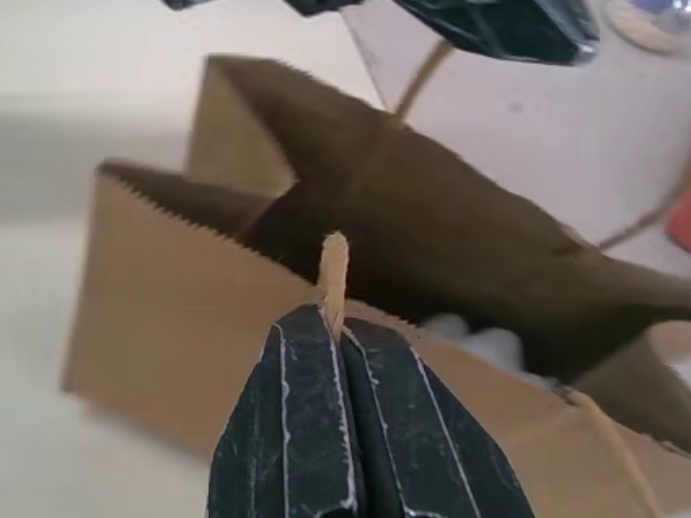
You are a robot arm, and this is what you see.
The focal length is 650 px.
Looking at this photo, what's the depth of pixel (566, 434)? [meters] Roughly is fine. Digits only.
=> 0.17
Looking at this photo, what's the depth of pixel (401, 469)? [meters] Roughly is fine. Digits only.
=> 0.06
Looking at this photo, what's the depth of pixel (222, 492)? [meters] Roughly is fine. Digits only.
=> 0.06
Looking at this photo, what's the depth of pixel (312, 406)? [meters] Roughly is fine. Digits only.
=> 0.07
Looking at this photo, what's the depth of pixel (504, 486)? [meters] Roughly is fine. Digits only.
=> 0.06
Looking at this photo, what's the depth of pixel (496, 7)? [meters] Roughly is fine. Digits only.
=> 0.15
